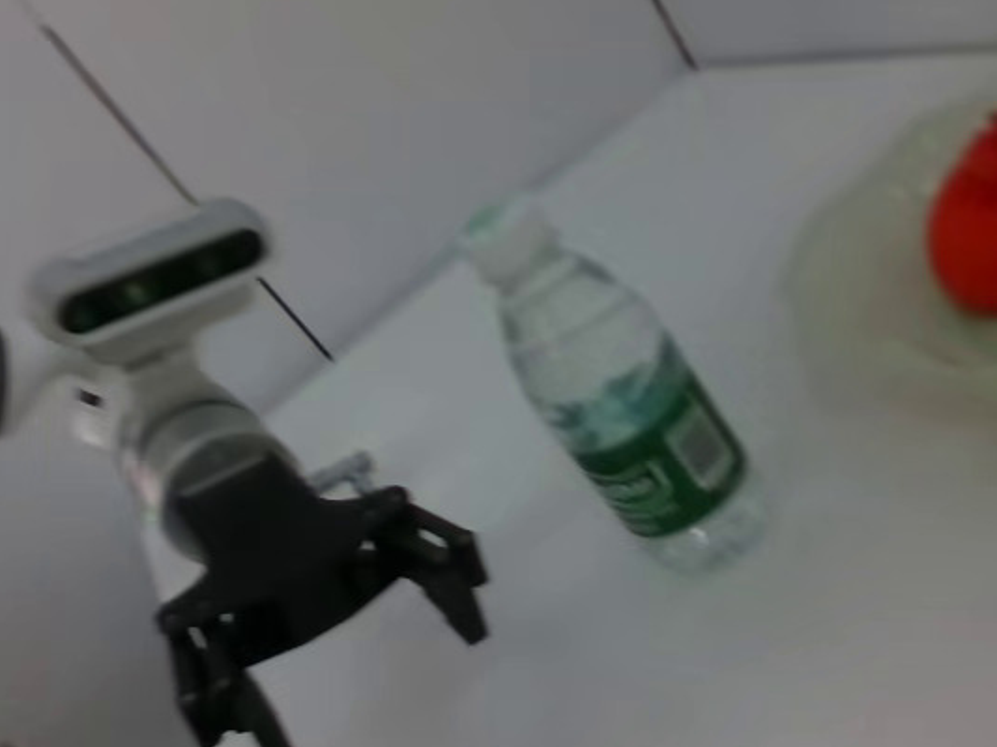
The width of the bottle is 0.06 meters.
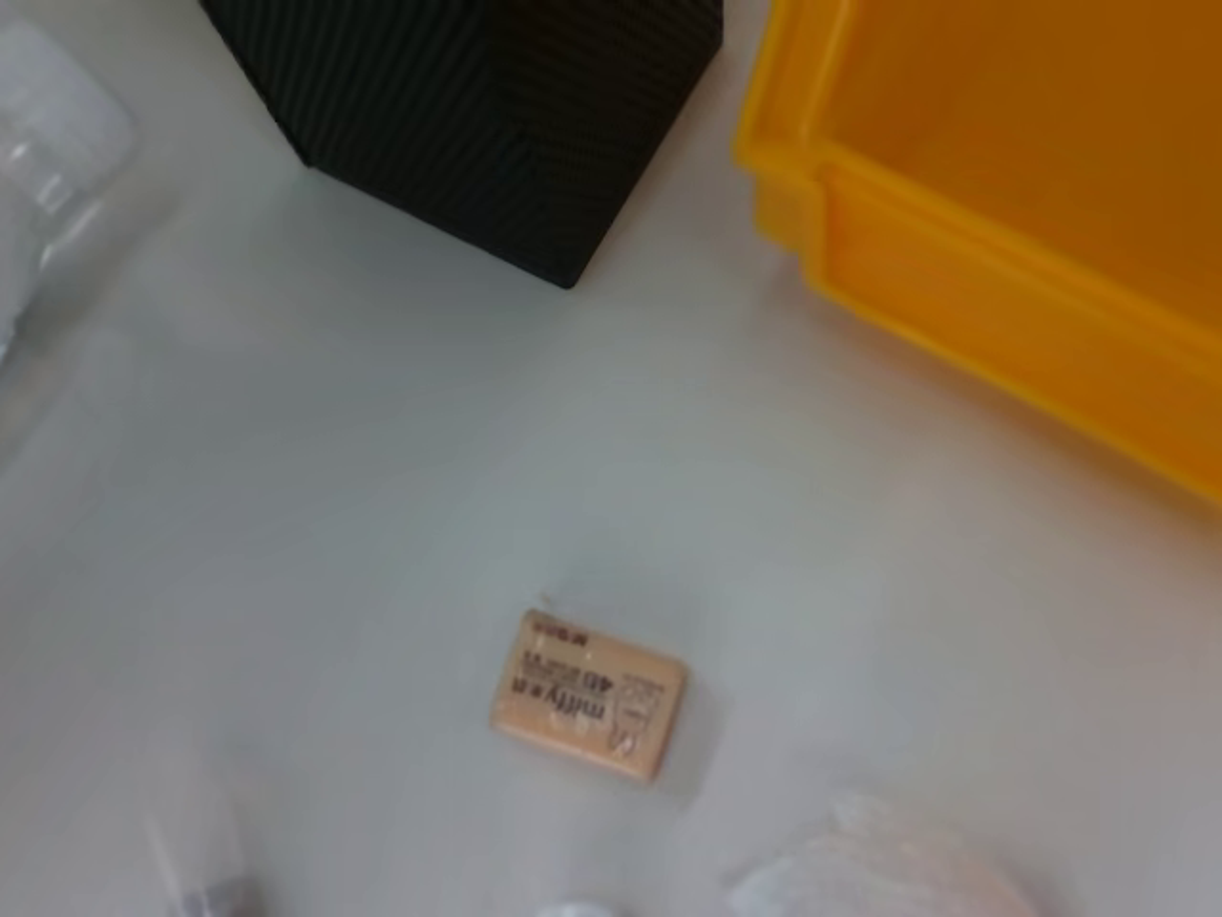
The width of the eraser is 0.02 meters.
